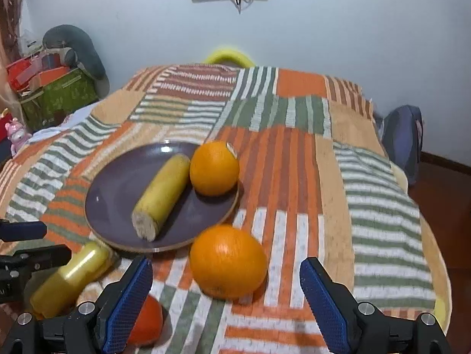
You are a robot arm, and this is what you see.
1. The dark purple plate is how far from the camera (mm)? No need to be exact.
285 millimetres.
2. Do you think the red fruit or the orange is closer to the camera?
The red fruit.
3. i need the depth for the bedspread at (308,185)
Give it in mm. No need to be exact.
287 millimetres.
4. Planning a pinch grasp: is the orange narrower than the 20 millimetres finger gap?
No.
